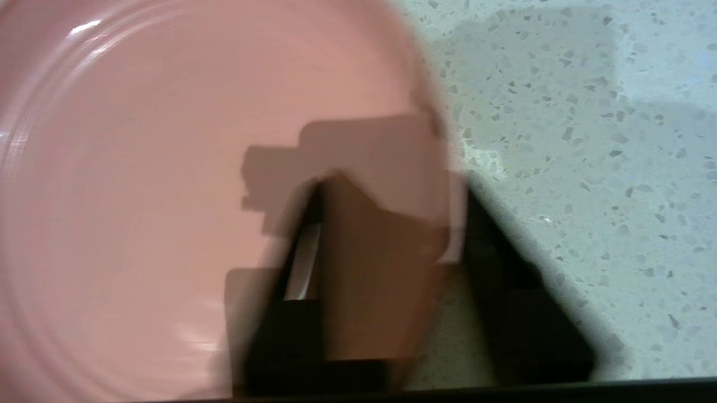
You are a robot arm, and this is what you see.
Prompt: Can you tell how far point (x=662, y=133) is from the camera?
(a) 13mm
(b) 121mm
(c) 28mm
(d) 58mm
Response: (b) 121mm

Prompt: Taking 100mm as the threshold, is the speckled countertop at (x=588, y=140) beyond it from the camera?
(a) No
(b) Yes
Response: (b) Yes

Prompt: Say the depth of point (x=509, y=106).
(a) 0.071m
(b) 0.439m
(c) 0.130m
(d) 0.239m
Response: (c) 0.130m

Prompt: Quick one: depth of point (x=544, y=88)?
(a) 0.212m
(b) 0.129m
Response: (b) 0.129m

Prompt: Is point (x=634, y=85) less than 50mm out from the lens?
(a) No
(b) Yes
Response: (a) No

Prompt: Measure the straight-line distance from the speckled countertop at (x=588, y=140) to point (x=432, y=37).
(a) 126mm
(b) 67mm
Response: (b) 67mm

